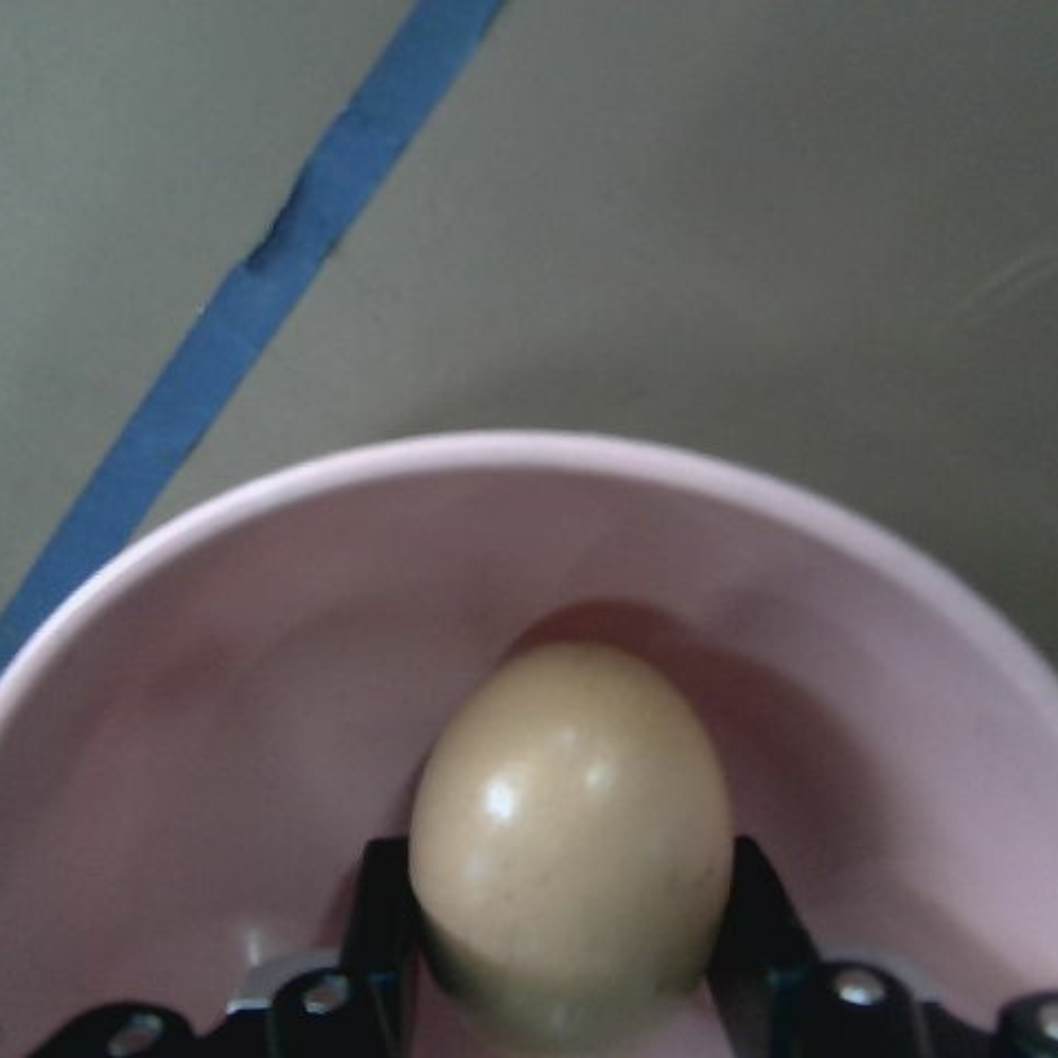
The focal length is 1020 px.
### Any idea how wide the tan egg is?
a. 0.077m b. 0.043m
b

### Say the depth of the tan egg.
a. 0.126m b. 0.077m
a

